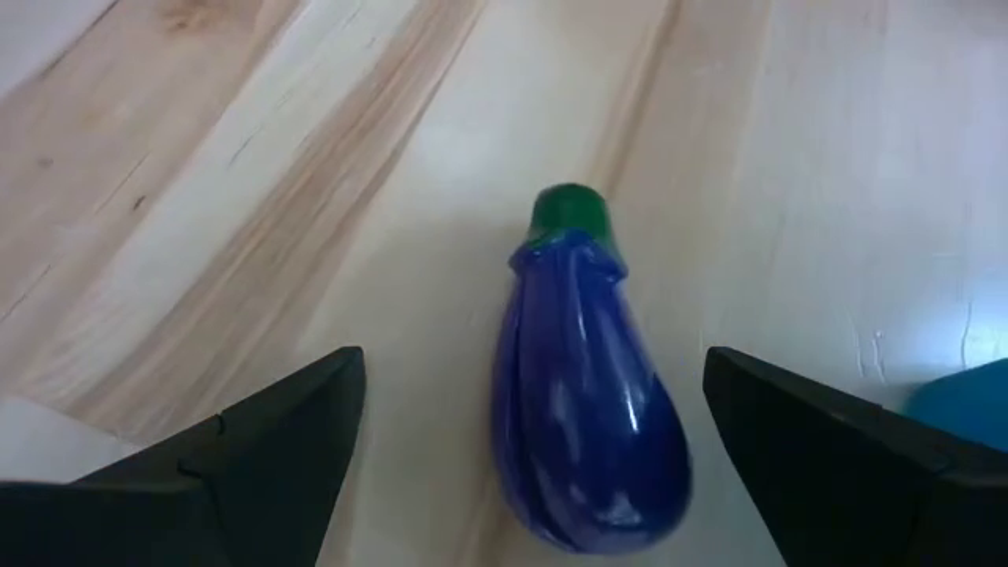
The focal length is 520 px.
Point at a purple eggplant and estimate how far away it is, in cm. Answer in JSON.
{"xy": [586, 392], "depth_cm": 9.1}
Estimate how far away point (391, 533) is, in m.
0.102
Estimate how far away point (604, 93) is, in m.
0.149
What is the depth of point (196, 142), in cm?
12.2
